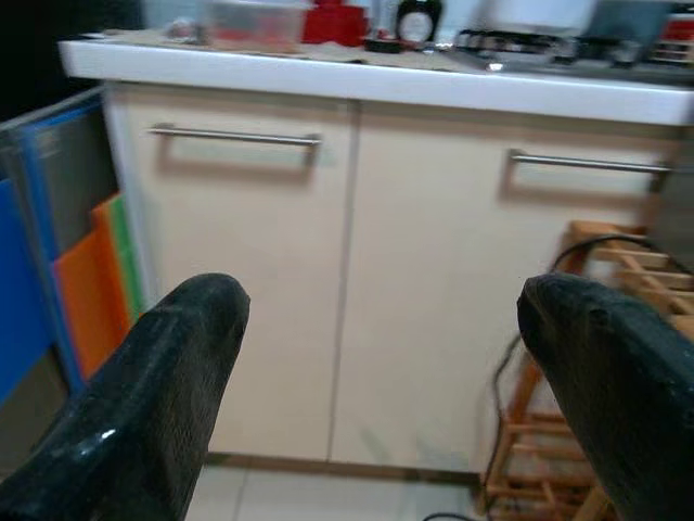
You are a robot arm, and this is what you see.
closer to camera: the surface at (468, 24) or the surface at (315, 261)?
The surface at (315, 261) is closer to the camera.
Is the surface at (328, 483) nearer the camera than the surface at (202, 189), or is it the reverse?
the surface at (202, 189)
The surface at (136, 96): more than 300 mm from the lens or not? True or false?
True
How far is the surface at (422, 121) from me, looking through this camera (millimetres)?
Somewhere near 530 mm.
Find the depth of the surface at (338, 202). (in millimetres)
About 584 mm from the camera.
Tell me the distance between the surface at (328, 483) and the surface at (202, 189). (in millimetres)
It comes to 659 mm.
If you stretched a string from the surface at (315, 261) straight to the surface at (468, 24), how long would it be (millimetres)?
Roughly 634 mm.
